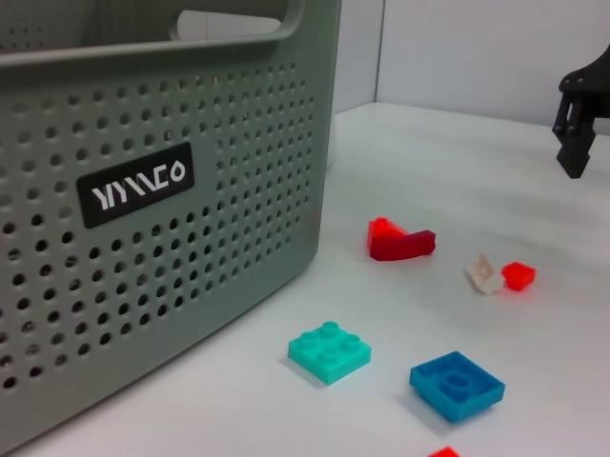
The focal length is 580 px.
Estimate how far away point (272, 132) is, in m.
0.309
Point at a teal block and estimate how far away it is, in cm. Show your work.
Pixel: (330, 351)
Opposite edges: (304, 333), (354, 369)
Span in the image = sqrt((354 - 304)^2 + (369 - 333)^2) = 62 px
True span: about 3.2 cm
Distance = focal length * true span / span in the image = 580 * 3.2 / 62 = 29.9 cm
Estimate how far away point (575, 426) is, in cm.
26.9
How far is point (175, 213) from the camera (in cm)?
26.4
